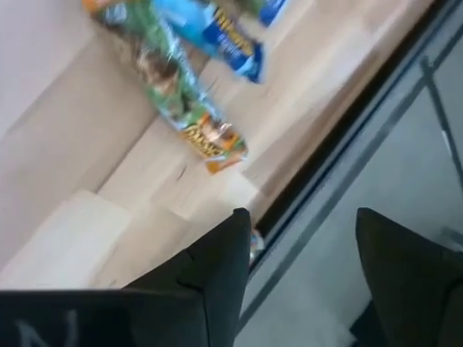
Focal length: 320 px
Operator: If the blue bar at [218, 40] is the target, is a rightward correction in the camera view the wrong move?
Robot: yes
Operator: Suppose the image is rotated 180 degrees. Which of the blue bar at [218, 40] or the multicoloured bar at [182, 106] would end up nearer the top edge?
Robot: the multicoloured bar
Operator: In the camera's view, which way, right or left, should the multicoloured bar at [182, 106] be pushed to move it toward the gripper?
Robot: right
